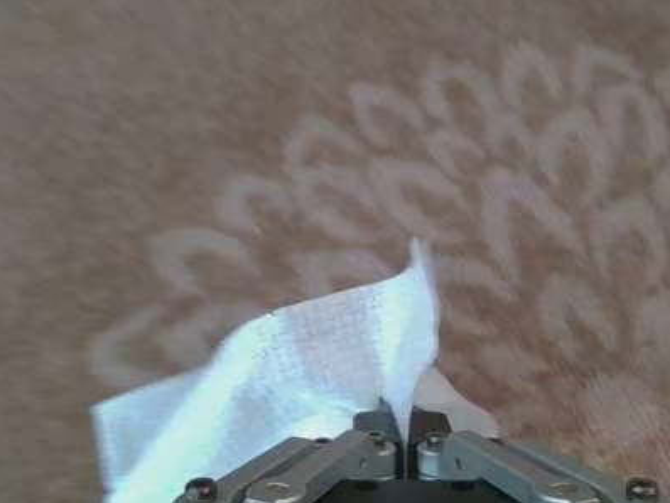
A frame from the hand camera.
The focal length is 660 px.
Q1. what's the real distance the spot at 24,132 to the spot at 513,336
A rough figure will do. Write numbers in words.
A1. eleven inches

Q2. For the spot at 640,346 and the spot at 610,152, whose distance to the camera is larger?
A2. the spot at 610,152

Q3. How far is the spot at 530,316 from me, looking through this camera? A rough figure will do. Write numbers in words.
A3. eleven inches

Q4. Between the spot at 24,132 and the spot at 513,336, which is at greater depth?
A4. the spot at 24,132

Q5. Give the 3D distance separating the spot at 640,346 and the spot at 610,152. A rough figure will do. Write numbers in words.
A5. four inches

Q6. What depth does the camera see the spot at 632,407 at? A rough figure will do. Write numbers in words.
A6. ten inches

Q7. Let me know the depth of the spot at 491,198. A rough figure will do. Write numbers in words.
A7. thirteen inches

